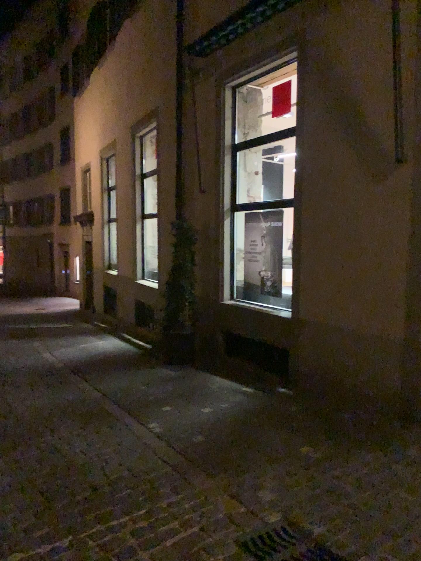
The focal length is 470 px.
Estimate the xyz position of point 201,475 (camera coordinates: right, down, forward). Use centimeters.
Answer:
(-6, 148, 343)

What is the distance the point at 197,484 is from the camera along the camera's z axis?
3.31 metres

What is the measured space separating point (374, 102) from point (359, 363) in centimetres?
248

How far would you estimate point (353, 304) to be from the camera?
4.64 meters

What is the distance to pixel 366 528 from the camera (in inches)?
106

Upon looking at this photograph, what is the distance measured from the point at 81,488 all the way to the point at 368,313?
2934 millimetres

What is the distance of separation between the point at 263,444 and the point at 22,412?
2.43 meters

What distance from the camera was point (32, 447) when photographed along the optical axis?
12.8 feet

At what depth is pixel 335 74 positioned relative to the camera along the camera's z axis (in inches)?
186

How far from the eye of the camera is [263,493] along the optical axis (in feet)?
10.3

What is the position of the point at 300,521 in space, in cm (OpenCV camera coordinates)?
(54, 148, 280)

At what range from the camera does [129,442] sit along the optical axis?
4.04 m

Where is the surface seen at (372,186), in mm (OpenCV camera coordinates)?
(1530, -826, 4375)

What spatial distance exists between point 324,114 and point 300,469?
3.45m

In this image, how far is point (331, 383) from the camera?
4.88 m

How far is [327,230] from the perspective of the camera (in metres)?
4.87

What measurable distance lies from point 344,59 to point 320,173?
1.12 metres

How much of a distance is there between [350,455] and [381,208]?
2.19 m
